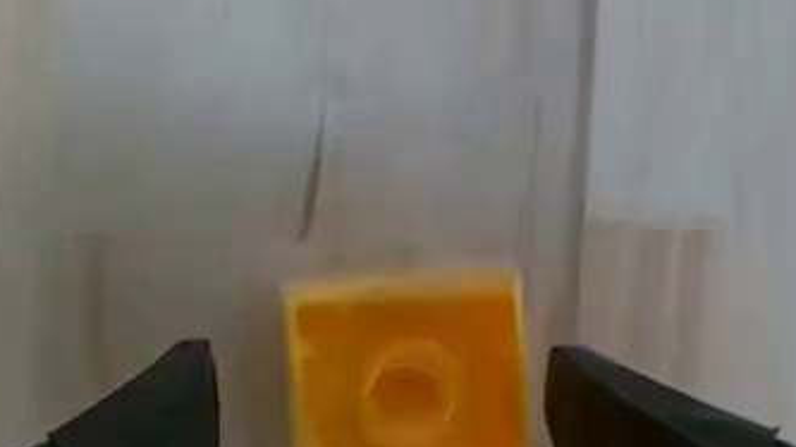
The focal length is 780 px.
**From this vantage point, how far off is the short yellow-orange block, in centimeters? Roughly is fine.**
11 cm

